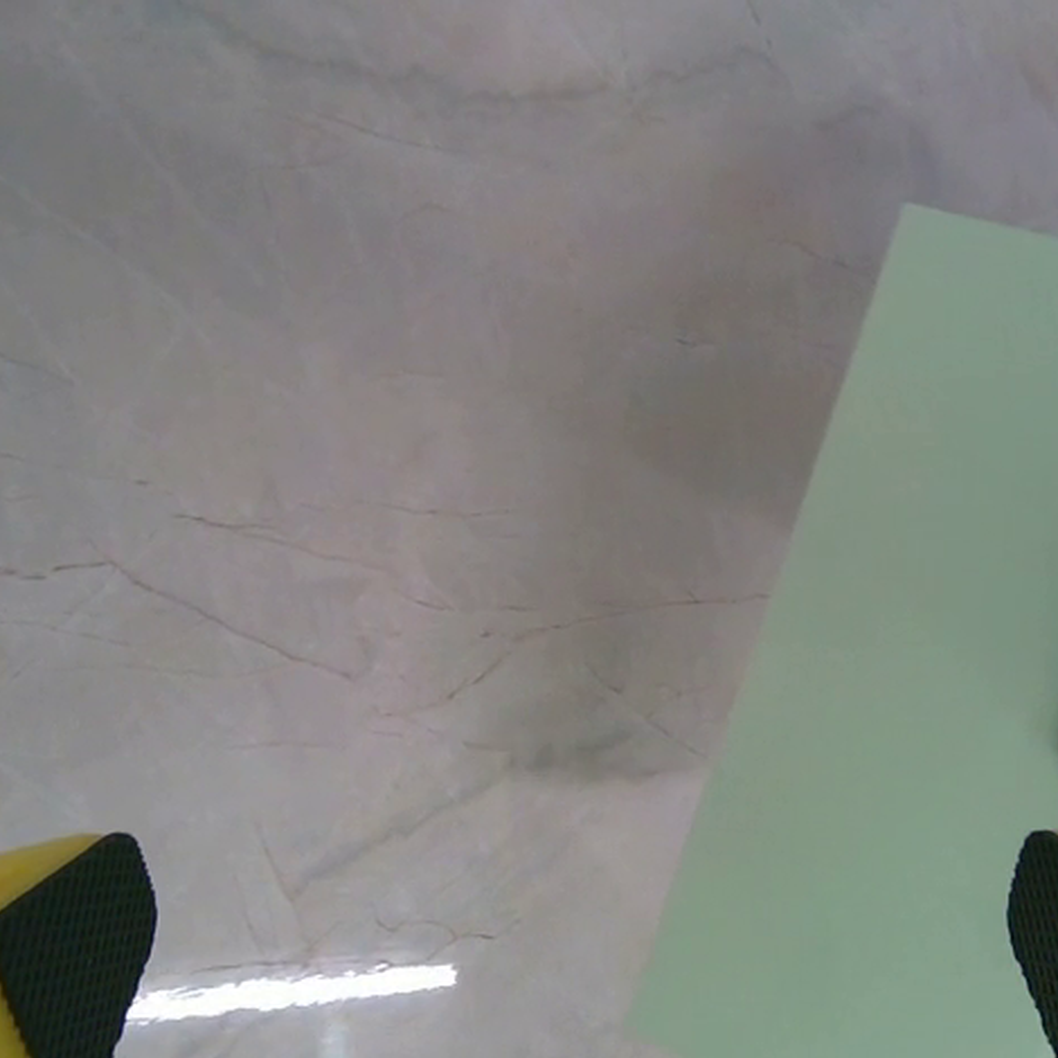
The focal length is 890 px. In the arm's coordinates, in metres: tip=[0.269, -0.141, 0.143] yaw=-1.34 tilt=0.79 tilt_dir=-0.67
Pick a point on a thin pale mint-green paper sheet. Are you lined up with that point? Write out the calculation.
Thin pale mint-green paper sheet: at (1050, 496)
Spot straight below the gripper: (212, 709)
Gap right in the image ~ 0.130 m
Gap up in the image ~ 0.045 m
Image right, in the arm's axes = (cos(yaw), sin(yaw)) = (cos(-1.34), sin(-1.34)) = (0.229, -0.973)
Image up, in the arm's axes = (-sin(yaw), cos(yaw)) = (0.973, 0.229)
Move = gap right * image right + gap up * image up = 0.130 * (0.229, -0.973) + 0.045 * (0.973, 0.229) = (0.074, -0.116) m
New position = tip + move = (0.269, -0.141) + (0.074, -0.116) = (0.343, -0.257) m
Distance to move = sqrt(0.074**2 + (-0.116)**2) = 0.138 m
Lined up (within 0.02 m)? 0.138 >= 0.02, so no
